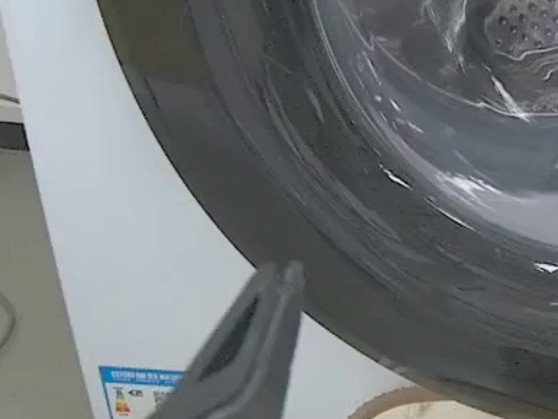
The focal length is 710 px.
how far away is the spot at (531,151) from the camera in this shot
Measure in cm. Depth: 43.5 cm.
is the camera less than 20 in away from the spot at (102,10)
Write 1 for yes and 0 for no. 1
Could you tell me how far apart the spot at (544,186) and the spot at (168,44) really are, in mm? Straight line: 234 mm.
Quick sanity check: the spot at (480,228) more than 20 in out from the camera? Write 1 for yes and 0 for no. 0
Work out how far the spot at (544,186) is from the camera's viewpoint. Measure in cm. 43.0 cm or so.
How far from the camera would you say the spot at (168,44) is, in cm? Somewhere near 37.4 cm.
